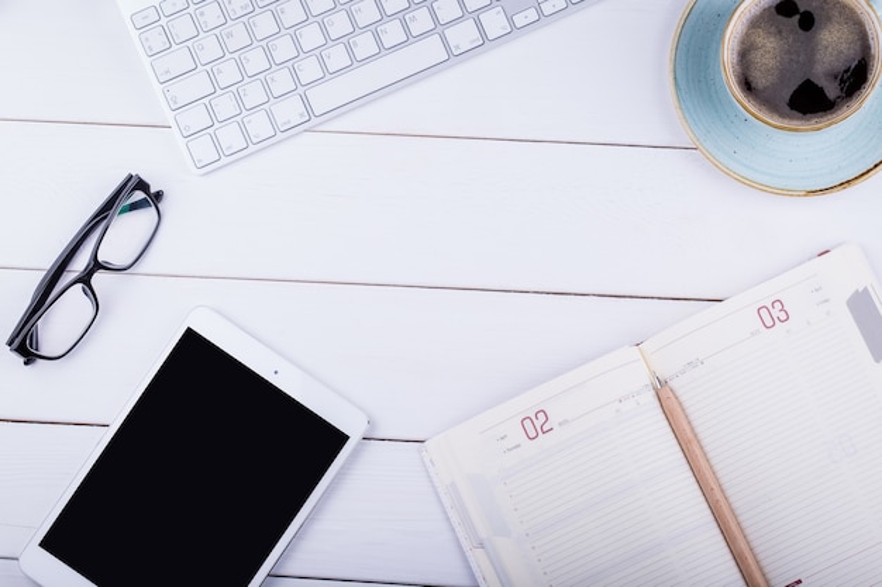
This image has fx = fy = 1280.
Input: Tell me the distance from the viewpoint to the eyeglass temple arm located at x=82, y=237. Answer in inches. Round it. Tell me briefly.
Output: 32 inches.
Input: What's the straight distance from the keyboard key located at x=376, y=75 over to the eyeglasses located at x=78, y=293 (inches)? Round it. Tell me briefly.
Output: Around 9 inches, point to point.
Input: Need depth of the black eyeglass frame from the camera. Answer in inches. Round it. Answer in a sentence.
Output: I'd say 32 inches.
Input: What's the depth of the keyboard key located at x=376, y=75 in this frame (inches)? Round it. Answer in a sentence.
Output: I'd say 32 inches.
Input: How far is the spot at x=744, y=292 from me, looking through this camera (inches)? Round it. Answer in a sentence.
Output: The depth is 32 inches.
